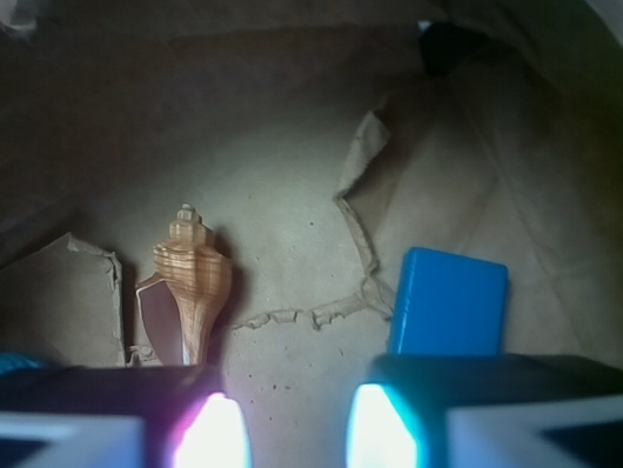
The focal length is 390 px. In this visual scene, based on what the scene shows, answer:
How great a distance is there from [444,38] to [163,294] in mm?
139

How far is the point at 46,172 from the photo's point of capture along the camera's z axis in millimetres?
151

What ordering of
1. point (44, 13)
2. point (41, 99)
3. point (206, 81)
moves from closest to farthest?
point (44, 13) → point (41, 99) → point (206, 81)

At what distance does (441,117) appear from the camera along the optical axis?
0.145 meters

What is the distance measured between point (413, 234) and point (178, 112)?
10.3 cm

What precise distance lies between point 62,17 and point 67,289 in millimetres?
119

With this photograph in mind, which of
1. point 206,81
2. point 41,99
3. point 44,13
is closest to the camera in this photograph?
point 44,13

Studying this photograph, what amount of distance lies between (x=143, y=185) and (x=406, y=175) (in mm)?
110

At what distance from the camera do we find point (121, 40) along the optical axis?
11.1 centimetres

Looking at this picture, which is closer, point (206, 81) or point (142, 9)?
point (142, 9)

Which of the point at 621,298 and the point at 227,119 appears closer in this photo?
the point at 621,298

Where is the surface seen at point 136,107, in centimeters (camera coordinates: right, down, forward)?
(-6.7, -4.9, 14.5)

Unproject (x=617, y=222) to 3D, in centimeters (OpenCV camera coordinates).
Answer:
(10.0, -0.4, 12.7)

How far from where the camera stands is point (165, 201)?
0.542 ft

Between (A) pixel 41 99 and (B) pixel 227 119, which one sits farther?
(B) pixel 227 119

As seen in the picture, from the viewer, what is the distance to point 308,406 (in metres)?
0.136

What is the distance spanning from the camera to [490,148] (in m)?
0.140

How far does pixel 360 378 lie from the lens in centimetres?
13.5

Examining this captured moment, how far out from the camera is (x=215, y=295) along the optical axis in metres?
0.136

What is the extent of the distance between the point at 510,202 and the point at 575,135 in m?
0.031

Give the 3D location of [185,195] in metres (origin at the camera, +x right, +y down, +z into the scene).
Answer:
(-0.054, -0.017, 0.164)

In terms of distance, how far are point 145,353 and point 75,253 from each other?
2.34 inches

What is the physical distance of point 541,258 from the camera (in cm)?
13.1
